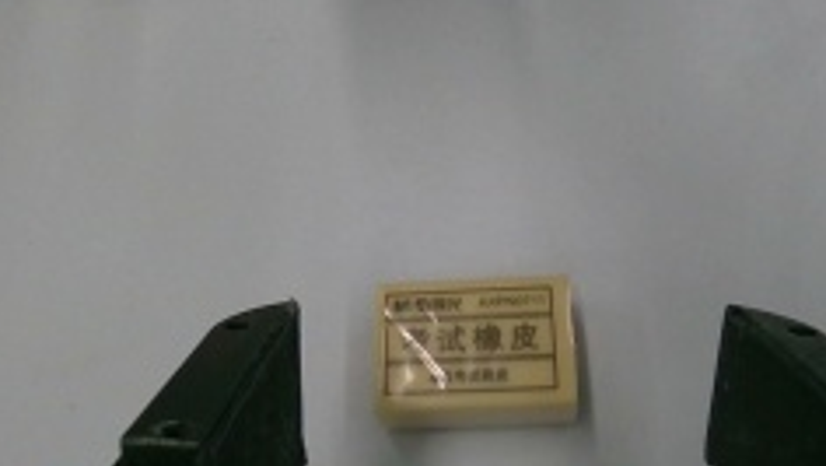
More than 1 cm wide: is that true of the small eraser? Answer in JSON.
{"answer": true}
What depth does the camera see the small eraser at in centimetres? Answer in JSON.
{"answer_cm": 12.2}
